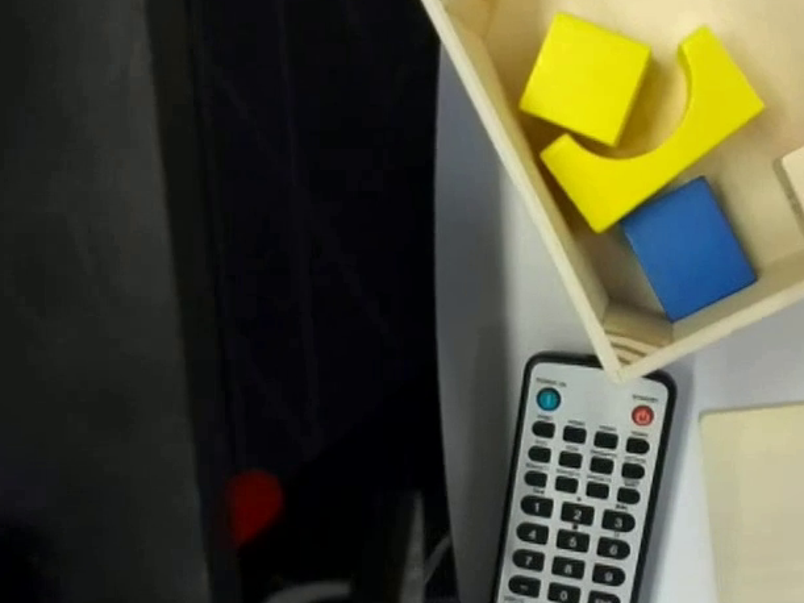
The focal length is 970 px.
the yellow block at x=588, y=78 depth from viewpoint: 0.284 meters.
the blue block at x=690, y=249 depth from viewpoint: 0.304 meters.
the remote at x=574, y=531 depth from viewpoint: 0.328 meters.
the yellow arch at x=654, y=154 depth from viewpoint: 0.289 meters.
